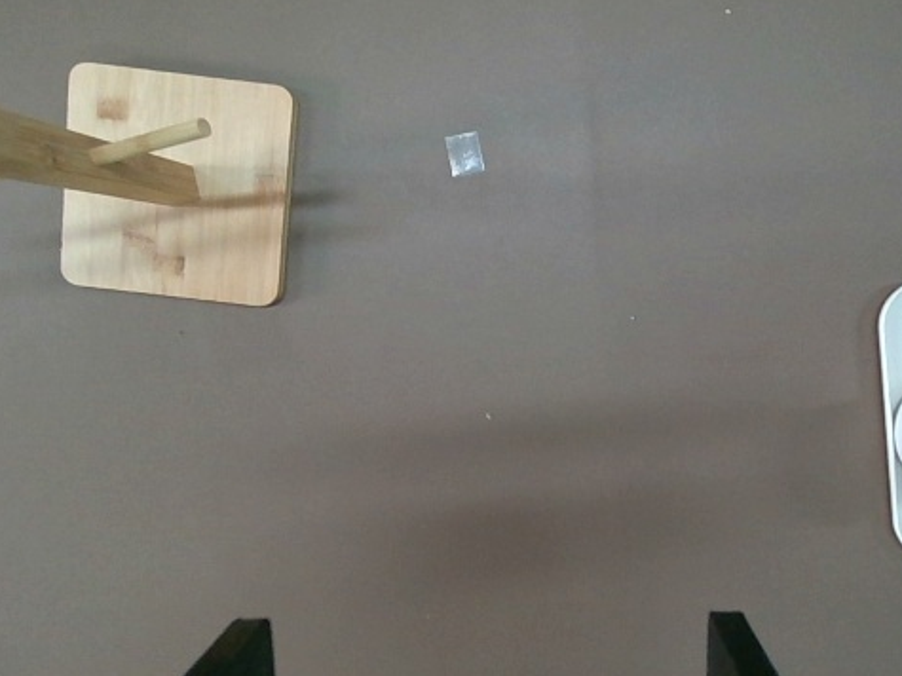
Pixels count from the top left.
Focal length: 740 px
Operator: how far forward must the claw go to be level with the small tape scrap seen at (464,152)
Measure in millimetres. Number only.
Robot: 391
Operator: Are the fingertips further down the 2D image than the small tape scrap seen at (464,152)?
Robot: yes
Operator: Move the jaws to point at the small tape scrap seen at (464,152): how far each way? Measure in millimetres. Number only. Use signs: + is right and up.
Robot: -47, +176
